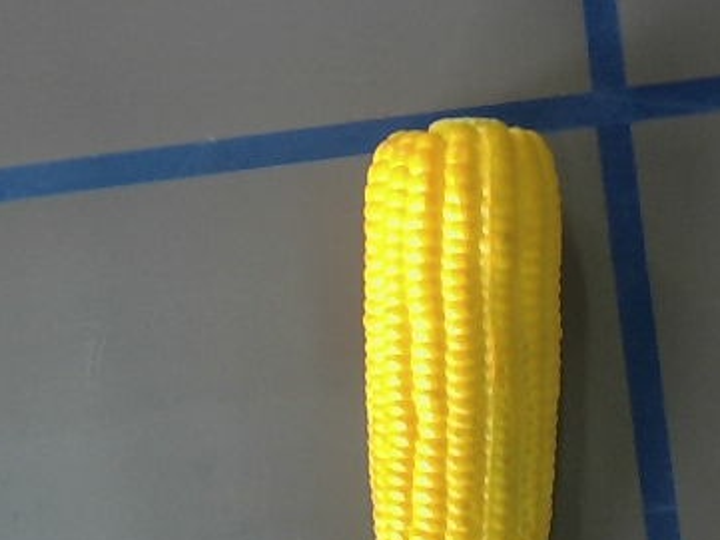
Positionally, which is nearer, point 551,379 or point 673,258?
point 551,379

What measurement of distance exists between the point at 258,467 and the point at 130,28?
0.132 metres

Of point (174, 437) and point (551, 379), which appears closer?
point (551, 379)

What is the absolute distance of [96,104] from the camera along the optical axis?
272 mm

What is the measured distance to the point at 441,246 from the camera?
228mm

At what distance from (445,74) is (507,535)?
0.129 meters

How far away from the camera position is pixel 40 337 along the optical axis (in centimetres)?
27.3

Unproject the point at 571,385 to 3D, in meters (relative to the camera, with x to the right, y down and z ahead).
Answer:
(0.061, 0.034, 0.265)

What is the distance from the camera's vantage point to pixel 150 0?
0.888 ft

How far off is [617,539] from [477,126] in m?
0.127

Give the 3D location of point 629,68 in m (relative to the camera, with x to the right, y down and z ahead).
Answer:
(0.077, -0.057, 0.263)

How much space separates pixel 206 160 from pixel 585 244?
0.112 meters

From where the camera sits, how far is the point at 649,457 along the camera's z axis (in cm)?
26.3

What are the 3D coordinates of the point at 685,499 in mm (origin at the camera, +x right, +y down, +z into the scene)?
(94, 67, 262)

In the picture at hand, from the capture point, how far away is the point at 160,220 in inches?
10.66

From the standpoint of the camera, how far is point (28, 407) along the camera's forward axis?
27.3 centimetres

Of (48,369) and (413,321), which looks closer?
(413,321)

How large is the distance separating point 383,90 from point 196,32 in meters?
0.056

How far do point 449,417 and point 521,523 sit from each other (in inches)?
1.30

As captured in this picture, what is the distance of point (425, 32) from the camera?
26.6 cm

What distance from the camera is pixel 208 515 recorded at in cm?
27.1
